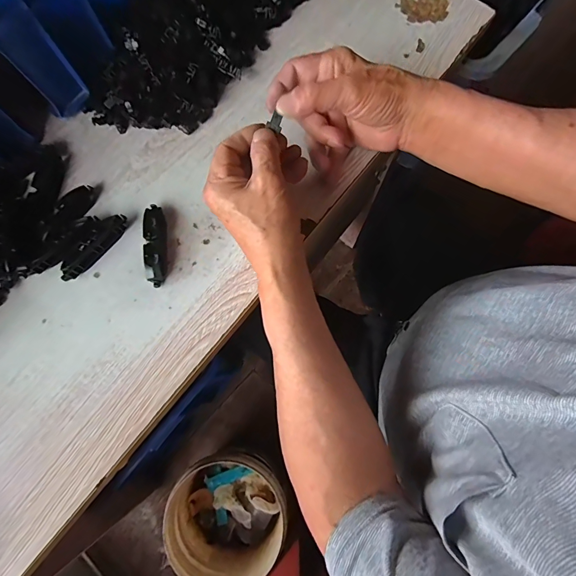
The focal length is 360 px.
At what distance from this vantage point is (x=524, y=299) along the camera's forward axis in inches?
11.43

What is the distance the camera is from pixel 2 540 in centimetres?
31.2

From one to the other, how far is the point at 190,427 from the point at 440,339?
2.775ft

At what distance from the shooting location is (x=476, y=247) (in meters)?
0.651

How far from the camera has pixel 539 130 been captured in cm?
28.2

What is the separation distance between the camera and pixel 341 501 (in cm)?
28.0

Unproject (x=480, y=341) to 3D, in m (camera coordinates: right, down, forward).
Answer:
(0.165, 0.046, 0.307)

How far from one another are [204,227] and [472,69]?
394 mm

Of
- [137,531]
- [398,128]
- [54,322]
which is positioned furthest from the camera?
[137,531]

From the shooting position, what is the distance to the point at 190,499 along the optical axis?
0.924 m

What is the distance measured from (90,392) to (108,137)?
0.268 m

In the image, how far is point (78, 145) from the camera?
15.22 inches

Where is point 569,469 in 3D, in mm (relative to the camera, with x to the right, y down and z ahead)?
(147, 94, 186)

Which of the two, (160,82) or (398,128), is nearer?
(398,128)

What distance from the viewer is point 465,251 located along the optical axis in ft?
2.164

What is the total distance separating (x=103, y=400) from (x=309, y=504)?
0.676 feet

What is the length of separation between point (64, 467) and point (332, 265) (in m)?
0.928

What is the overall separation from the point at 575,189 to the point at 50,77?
490mm

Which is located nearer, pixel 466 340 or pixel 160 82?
pixel 466 340

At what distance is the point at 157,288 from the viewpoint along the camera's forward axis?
353 millimetres

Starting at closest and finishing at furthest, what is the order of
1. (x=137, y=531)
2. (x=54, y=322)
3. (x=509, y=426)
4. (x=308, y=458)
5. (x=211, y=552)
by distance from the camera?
(x=509, y=426) → (x=308, y=458) → (x=54, y=322) → (x=211, y=552) → (x=137, y=531)

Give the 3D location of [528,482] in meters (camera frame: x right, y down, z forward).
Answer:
(0.134, 0.108, 0.199)

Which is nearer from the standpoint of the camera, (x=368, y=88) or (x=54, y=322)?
(x=368, y=88)
